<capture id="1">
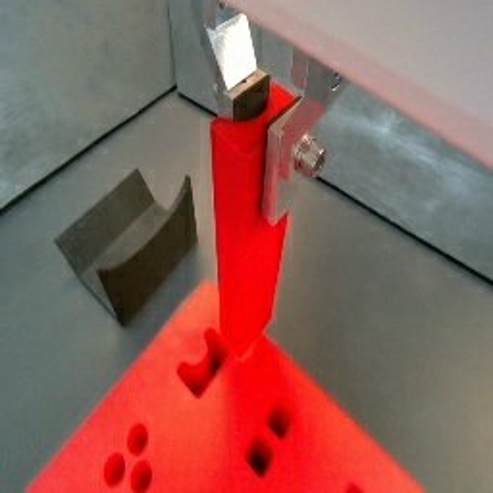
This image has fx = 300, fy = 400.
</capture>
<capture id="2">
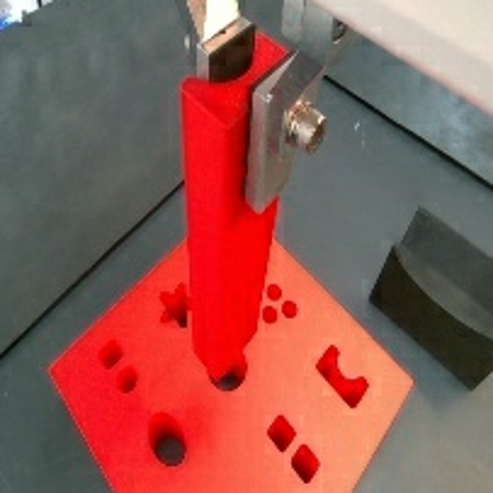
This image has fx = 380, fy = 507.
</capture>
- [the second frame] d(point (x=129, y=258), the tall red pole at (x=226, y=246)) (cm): 31
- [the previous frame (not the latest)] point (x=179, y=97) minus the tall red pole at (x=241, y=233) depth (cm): 39
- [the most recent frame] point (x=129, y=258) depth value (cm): 44
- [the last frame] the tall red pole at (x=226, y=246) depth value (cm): 16
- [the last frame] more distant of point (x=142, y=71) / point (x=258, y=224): point (x=142, y=71)
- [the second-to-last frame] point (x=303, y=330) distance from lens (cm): 32
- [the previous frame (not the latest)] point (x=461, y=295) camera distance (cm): 34
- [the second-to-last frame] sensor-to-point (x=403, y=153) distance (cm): 38
